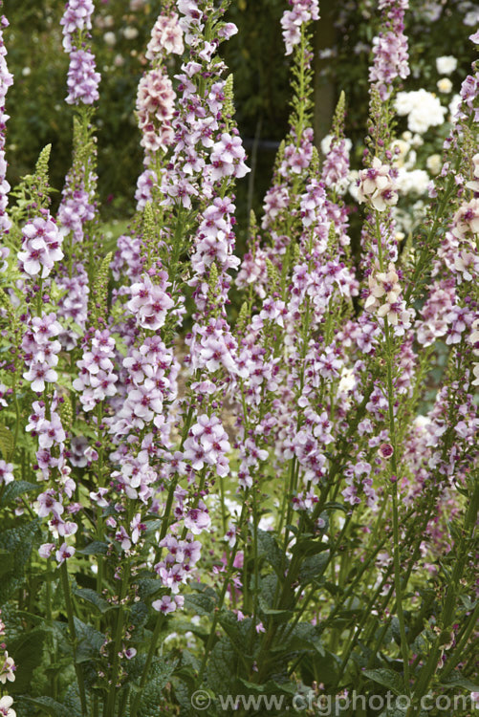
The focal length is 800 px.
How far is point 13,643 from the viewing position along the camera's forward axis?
210 cm

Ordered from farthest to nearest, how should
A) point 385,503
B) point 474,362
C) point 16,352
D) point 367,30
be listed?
point 367,30, point 385,503, point 16,352, point 474,362

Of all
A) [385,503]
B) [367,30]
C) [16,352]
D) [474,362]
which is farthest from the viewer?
[367,30]

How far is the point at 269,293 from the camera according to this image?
2443 mm

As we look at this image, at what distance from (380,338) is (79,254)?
1264 mm

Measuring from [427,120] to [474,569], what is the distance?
13.6 ft

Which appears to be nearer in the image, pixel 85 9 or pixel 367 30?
pixel 85 9

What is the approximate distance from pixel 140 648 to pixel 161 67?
182cm

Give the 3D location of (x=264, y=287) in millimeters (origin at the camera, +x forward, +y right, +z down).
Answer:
(2787, 87, -249)

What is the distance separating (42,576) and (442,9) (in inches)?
241

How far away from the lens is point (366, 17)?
6.97 m

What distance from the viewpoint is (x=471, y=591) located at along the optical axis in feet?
7.34

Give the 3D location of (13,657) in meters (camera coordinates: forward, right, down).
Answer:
(2.07, -0.59, 0.78)

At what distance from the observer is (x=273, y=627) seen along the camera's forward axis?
2250mm

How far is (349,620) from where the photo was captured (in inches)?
94.4

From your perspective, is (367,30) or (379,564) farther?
(367,30)

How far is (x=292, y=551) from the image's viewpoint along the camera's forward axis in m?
2.26

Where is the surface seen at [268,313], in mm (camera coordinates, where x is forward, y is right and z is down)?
(2309, 83, -132)

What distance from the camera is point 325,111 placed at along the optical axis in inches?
262

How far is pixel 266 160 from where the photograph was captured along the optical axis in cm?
793

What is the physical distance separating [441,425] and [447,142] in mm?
806

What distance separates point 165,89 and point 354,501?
54.8 inches

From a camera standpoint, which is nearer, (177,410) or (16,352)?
(16,352)
